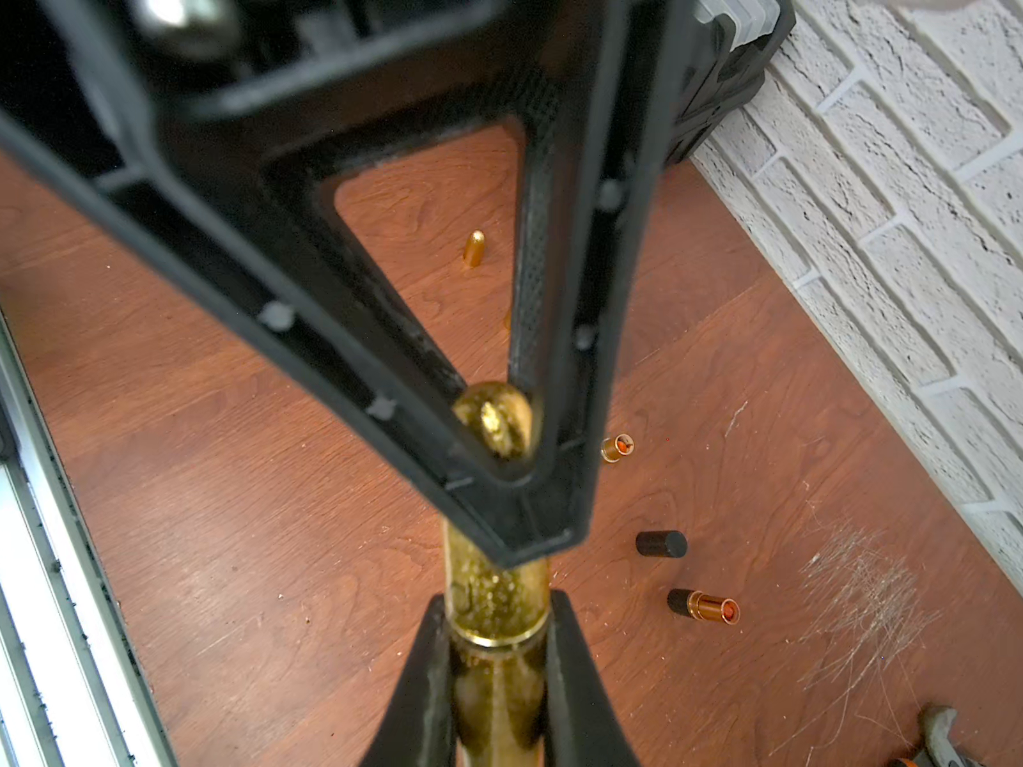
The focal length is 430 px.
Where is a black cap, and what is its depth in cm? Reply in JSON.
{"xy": [656, 541], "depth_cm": 36.0}
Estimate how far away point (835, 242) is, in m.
0.501
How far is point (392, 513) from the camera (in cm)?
34.8
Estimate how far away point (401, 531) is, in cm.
34.6
